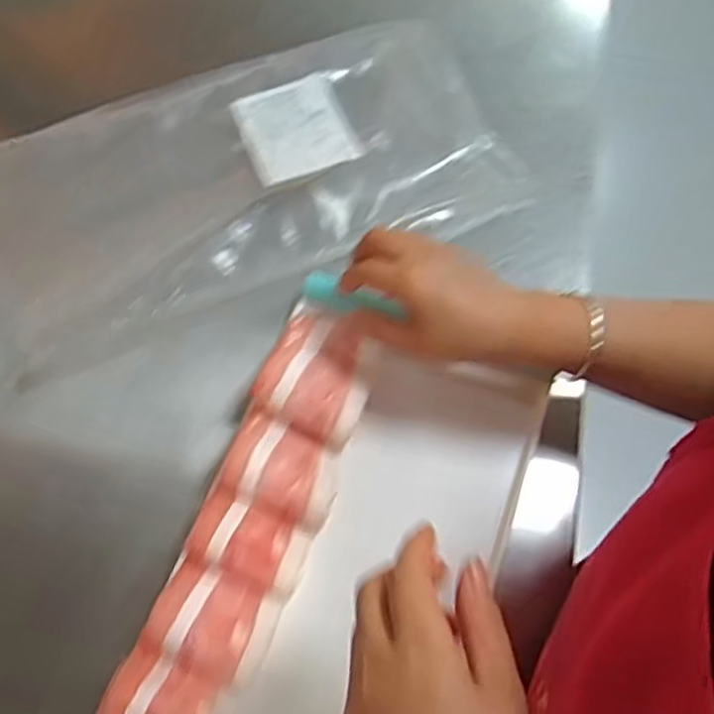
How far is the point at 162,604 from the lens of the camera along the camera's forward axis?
0.438 meters

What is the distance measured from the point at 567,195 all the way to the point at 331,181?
0.200 m

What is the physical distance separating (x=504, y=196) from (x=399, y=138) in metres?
0.099

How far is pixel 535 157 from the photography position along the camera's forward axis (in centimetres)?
60.0

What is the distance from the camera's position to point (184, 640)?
43.0cm

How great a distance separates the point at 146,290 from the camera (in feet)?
1.740

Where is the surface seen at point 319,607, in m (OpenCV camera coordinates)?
(-0.024, 0.159, 0.448)

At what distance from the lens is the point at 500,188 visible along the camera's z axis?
578 mm

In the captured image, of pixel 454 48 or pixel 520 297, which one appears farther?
pixel 454 48

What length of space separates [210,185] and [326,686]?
37.7 centimetres

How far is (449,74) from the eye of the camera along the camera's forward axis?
1.969 feet

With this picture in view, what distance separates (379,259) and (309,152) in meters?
0.160

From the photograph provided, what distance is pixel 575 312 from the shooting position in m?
0.421

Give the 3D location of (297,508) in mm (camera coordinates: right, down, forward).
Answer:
(-39, 99, 460)

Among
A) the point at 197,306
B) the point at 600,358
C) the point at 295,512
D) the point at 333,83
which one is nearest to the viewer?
the point at 600,358

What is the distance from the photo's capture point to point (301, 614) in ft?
1.458

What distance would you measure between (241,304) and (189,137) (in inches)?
6.03

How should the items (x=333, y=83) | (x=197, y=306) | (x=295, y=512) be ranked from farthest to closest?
1. (x=333, y=83)
2. (x=197, y=306)
3. (x=295, y=512)

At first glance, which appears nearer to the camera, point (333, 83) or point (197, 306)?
point (197, 306)

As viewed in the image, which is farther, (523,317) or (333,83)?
(333,83)

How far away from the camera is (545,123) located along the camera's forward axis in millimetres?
618

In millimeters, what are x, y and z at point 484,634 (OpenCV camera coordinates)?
(52, 113, 287)
